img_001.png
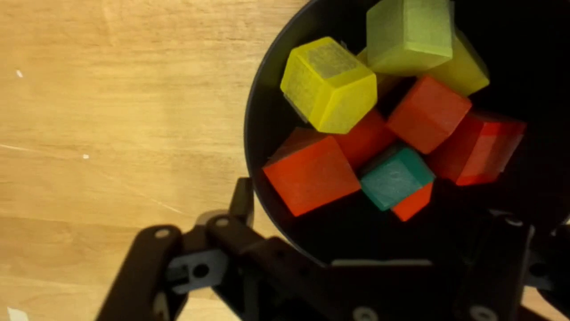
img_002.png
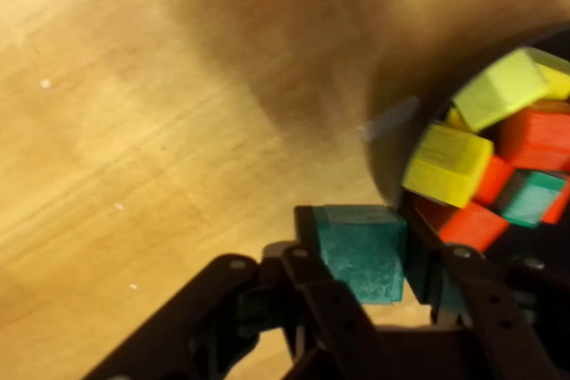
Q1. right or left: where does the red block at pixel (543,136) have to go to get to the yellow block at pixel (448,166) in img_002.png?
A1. left

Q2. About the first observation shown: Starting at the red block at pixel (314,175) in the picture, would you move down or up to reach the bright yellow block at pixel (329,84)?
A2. up

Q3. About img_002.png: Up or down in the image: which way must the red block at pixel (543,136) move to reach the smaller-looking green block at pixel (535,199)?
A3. down

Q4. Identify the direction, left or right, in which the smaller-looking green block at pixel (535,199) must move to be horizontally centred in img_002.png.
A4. left

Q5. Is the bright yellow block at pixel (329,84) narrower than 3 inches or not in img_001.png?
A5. yes

